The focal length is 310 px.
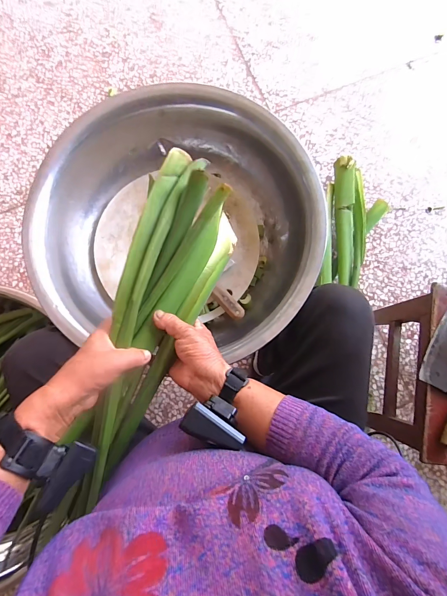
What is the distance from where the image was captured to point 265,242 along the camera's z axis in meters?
0.69

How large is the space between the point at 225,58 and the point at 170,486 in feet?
4.10

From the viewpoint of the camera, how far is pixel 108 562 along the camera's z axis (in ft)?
0.71

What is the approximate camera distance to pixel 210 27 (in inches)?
41.89

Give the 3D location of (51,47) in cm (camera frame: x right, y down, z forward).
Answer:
(-58.9, -85.4, 106.9)

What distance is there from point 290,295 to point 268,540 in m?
0.39

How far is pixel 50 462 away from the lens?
0.32 m

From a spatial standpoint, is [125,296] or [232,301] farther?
[232,301]

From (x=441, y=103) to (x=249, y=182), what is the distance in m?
0.80

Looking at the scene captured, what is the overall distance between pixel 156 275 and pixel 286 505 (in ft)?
0.95

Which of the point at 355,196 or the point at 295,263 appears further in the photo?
the point at 355,196

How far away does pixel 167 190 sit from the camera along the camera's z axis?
40.2 centimetres

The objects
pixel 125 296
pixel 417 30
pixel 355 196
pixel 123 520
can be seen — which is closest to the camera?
pixel 123 520

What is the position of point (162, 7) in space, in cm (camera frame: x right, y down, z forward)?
(-21.0, -99.6, 107.5)

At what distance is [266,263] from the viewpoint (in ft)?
2.19

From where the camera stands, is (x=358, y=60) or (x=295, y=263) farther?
(x=358, y=60)

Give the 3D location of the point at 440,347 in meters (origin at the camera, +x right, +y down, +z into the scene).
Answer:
(0.403, 0.093, 0.564)

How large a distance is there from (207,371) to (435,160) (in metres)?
1.03

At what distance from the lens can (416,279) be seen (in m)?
0.91

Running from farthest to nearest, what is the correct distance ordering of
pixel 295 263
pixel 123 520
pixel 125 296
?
1. pixel 295 263
2. pixel 125 296
3. pixel 123 520

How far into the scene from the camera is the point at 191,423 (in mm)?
335

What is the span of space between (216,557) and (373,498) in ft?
0.47

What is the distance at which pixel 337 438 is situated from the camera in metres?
0.31
